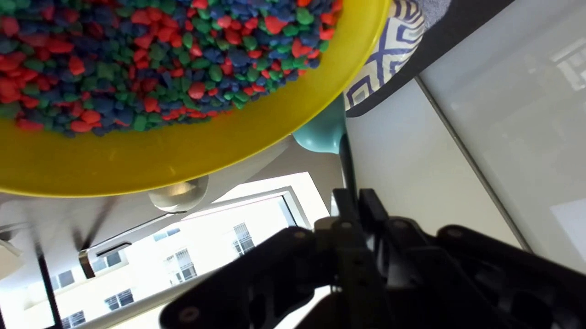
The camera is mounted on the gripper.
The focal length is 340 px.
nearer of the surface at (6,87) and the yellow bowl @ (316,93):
surface at (6,87)
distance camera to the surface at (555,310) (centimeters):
9.4
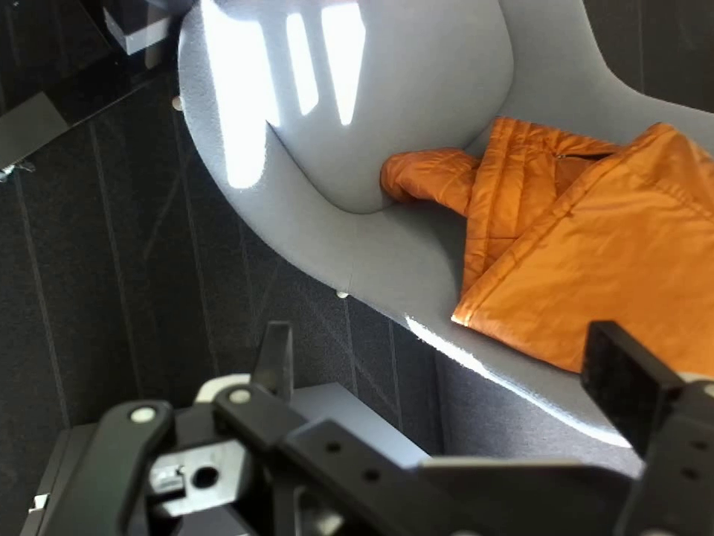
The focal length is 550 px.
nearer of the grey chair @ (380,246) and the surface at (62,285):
grey chair @ (380,246)
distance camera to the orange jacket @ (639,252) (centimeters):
63.0
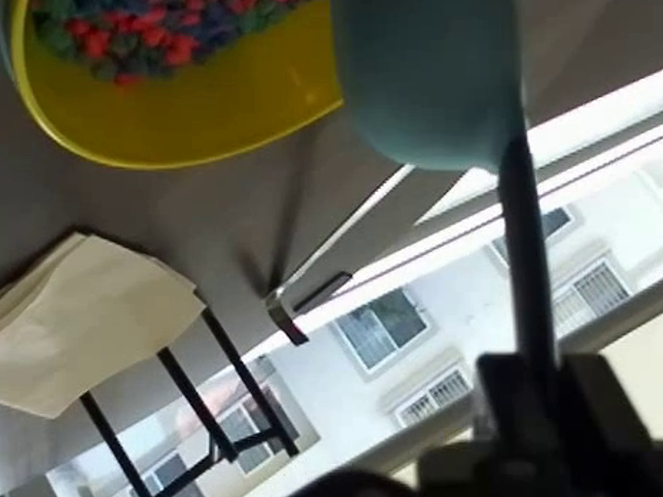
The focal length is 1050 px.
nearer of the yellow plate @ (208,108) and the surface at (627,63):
yellow plate @ (208,108)
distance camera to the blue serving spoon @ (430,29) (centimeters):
17.3
